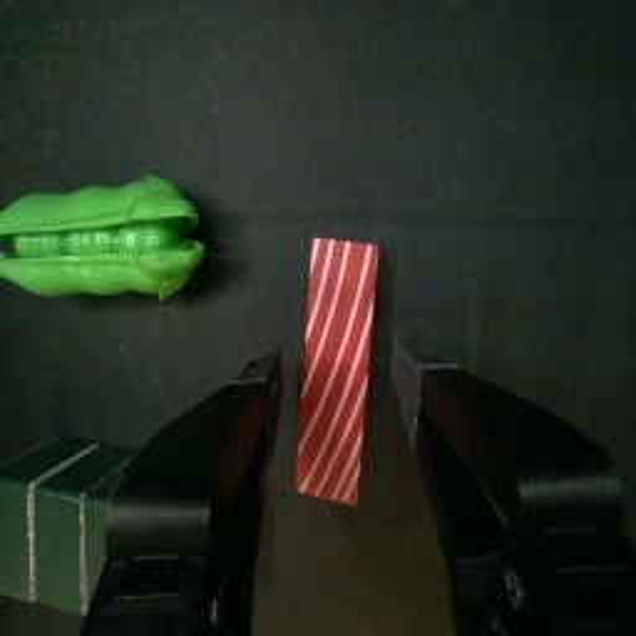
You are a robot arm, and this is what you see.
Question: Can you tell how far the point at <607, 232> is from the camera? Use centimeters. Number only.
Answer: 13.7

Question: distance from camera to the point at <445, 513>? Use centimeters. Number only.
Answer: 10.8

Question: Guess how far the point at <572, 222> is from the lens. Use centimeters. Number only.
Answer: 13.9

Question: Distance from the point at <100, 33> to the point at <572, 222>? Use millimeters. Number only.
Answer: 203

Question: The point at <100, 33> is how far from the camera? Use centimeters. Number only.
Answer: 17.2

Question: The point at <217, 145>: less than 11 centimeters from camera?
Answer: no

